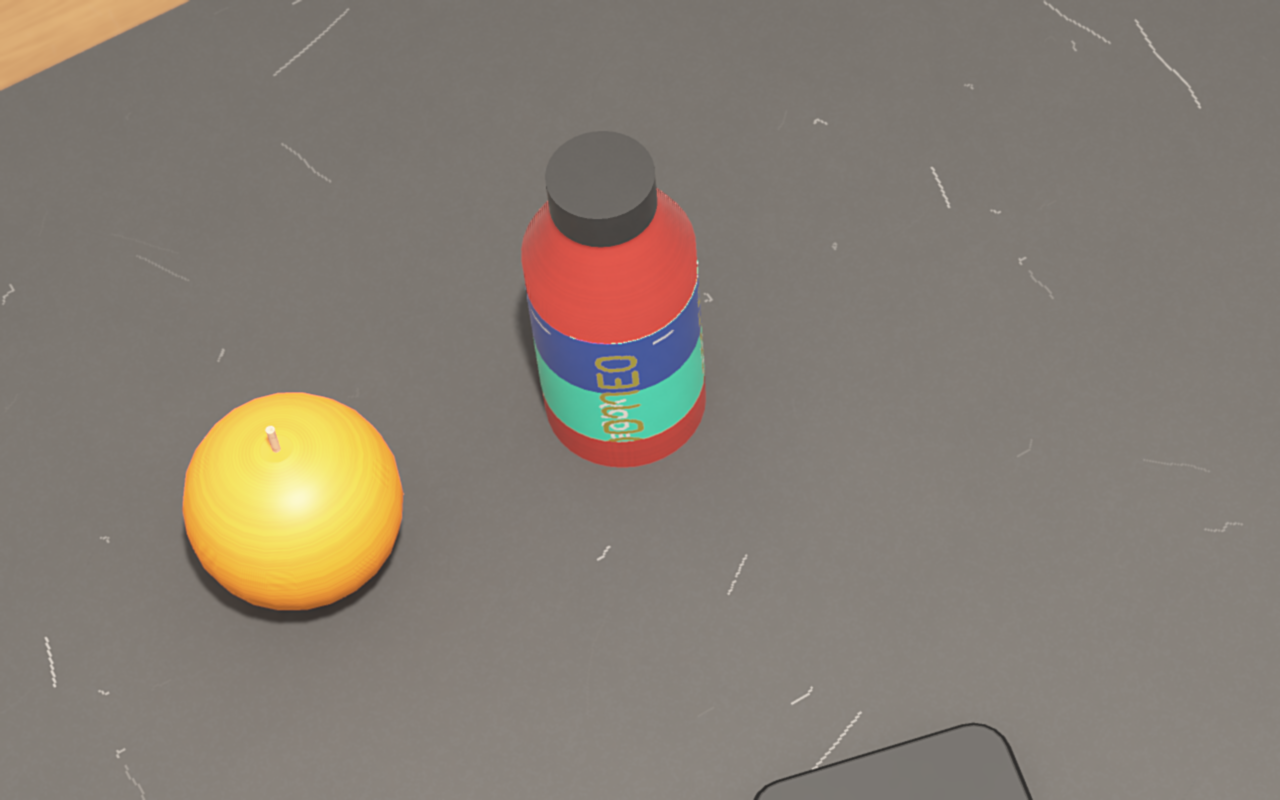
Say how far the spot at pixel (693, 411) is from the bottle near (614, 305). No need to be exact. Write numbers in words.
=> Seven centimetres
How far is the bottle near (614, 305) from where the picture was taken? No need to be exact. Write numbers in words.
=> Seventy-five centimetres
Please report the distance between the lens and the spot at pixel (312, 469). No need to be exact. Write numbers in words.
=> Seventy-six centimetres
